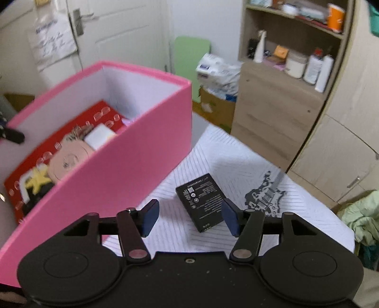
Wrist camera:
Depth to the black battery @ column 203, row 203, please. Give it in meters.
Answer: 0.204m
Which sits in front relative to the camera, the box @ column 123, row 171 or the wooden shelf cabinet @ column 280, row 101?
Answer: The box
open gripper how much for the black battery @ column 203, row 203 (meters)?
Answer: 0.050m
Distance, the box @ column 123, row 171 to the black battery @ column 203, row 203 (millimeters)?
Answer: 101mm
